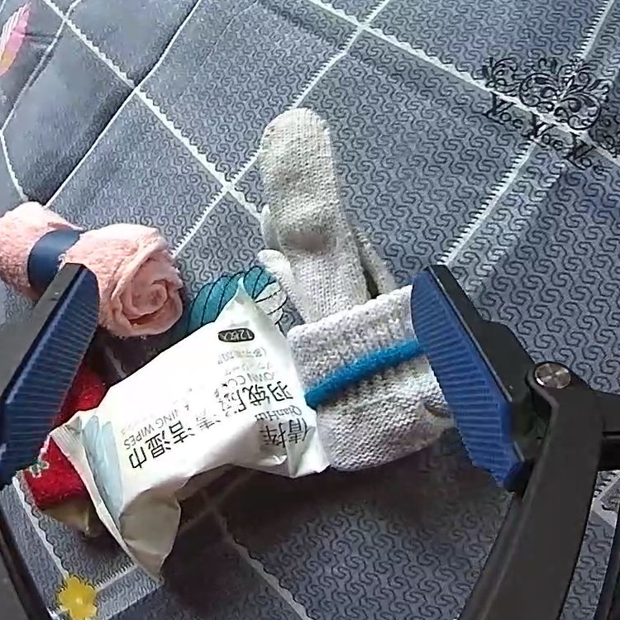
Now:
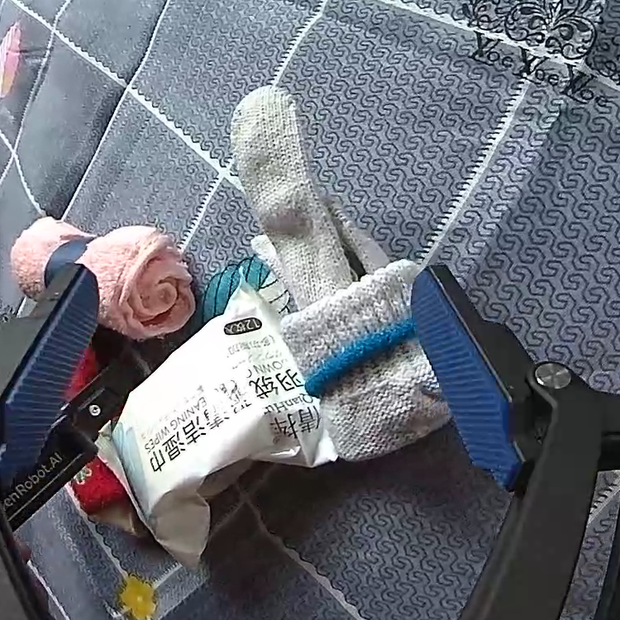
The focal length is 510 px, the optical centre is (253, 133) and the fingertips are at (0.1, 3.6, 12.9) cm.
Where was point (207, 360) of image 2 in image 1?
[198, 363]
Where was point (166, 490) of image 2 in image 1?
[144, 488]
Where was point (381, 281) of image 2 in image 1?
[397, 301]
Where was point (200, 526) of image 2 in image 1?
[169, 528]
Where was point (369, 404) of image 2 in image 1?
[373, 415]
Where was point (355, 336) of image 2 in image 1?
[368, 349]
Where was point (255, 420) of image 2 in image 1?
[246, 426]
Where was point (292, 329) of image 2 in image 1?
[305, 338]
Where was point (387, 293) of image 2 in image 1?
[401, 313]
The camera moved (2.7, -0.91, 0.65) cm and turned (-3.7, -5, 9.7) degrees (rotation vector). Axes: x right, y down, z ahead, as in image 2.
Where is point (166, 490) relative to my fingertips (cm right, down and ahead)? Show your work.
Match in image 1: (144, 488)
Lens distortion: too large to triangulate
Estimated depth ~ 14.8 cm
Right of the camera ~ -3.1 cm
Down from the camera ~ 12.8 cm
From the fingertips = (right, down, depth) - fingertips = (-3.1, 12.8, 14.8) - (0.1, 3.6, 12.9) = (-3.2, 9.2, 1.9) cm
If I closed now, would that point be between the fingertips? no
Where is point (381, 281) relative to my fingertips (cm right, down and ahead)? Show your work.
Match in image 1: (397, 301)
Lens distortion: too large to triangulate
Estimated depth ~ 13.2 cm
Right of the camera ~ 3.5 cm
Down from the camera ~ 4.0 cm
From the fingertips = (right, down, depth) - fingertips = (3.5, 4.0, 13.2) - (0.1, 3.6, 12.9) = (3.4, 0.4, 0.3) cm
If I closed now, would that point be between the fingertips? maybe
